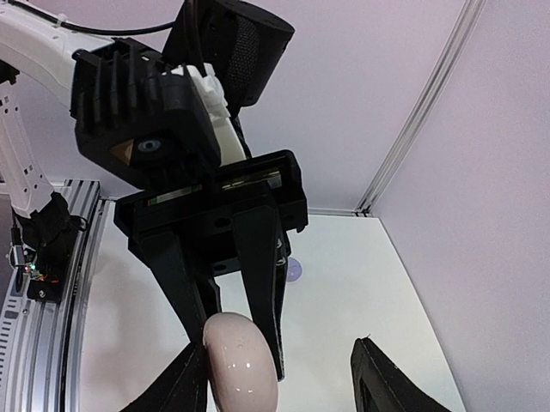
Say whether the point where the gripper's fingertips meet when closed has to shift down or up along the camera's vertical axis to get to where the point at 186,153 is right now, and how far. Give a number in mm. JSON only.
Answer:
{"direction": "up", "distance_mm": 69}

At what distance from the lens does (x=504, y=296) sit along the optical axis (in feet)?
1.346

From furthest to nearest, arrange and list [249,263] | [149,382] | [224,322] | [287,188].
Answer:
[149,382] > [287,188] > [249,263] > [224,322]

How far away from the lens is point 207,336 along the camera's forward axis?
91 millimetres

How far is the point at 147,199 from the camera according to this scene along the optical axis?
142mm

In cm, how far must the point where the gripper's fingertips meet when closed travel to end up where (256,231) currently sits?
5.4

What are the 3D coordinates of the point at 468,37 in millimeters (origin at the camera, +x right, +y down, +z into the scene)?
(434, -378, 485)

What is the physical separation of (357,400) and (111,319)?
46.1 cm

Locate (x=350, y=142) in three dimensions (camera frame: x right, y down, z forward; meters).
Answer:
(0.180, -0.153, 0.688)

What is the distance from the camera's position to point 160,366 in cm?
38.2

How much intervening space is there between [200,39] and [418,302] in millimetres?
679

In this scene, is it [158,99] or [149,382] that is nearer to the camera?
[158,99]

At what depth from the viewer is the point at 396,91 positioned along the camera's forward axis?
0.605m

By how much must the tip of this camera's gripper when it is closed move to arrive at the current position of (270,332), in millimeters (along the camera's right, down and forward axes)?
(-4, 0, 21)

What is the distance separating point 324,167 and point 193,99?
2.221 ft

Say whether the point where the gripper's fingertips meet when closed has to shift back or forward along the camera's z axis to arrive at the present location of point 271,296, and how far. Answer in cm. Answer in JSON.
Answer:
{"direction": "forward", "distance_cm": 2.6}

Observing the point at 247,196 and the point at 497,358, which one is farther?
the point at 497,358

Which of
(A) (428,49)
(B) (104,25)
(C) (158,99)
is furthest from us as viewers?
(A) (428,49)

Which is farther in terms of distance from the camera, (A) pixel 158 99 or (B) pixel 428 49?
(B) pixel 428 49

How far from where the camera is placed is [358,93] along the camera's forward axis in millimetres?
596

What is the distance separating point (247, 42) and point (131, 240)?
130 millimetres

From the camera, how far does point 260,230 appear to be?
4.99 inches

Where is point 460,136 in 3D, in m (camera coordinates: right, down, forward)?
(0.399, -0.150, 0.539)

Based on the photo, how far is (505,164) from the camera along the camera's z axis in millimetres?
431

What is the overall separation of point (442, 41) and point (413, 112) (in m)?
0.194

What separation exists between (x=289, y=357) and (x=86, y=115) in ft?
1.603

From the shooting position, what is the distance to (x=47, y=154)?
53.5cm
